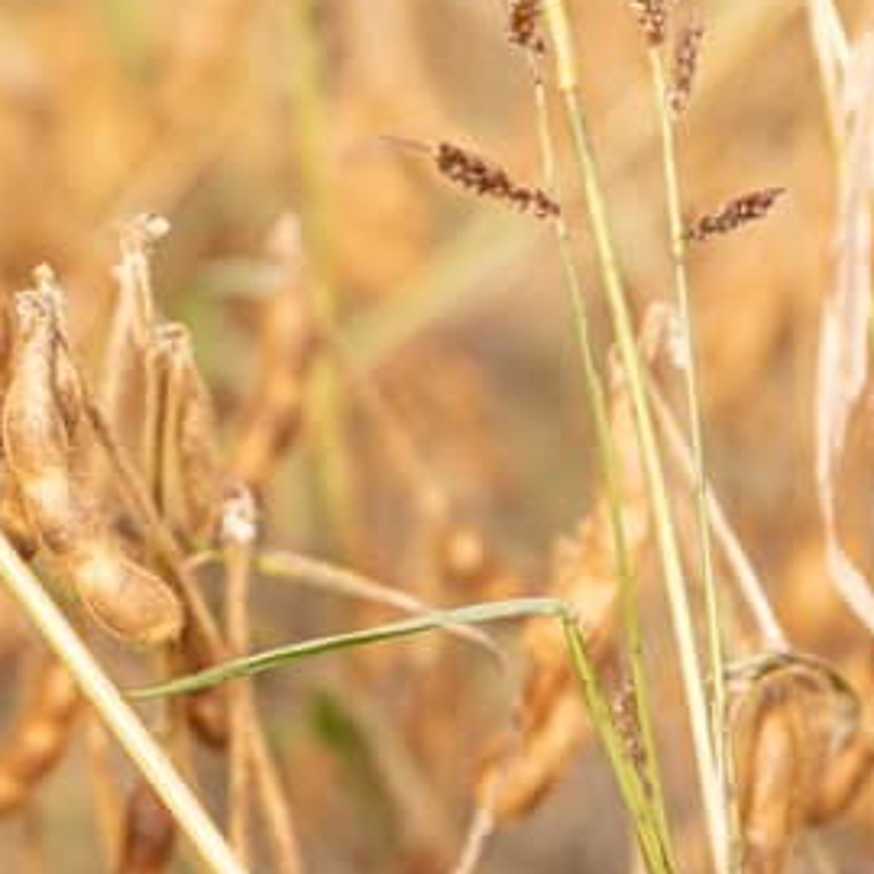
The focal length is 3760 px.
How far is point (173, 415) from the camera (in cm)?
51.8
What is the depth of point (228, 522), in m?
0.524
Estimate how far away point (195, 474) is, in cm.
52.8
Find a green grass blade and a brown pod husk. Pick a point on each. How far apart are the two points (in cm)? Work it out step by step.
Green grass blade: at (357, 642), depth ≈ 46.8 cm
Brown pod husk: at (66, 490), depth ≈ 48.3 cm
Offset in the image plane ≈ 4.1 cm
Depth offset = 48.3 − 46.8 = 1.5 cm
Distance = √(offset in the image plane² + depth offset²) = √(4.1² + 1.5²) = 4.4 cm
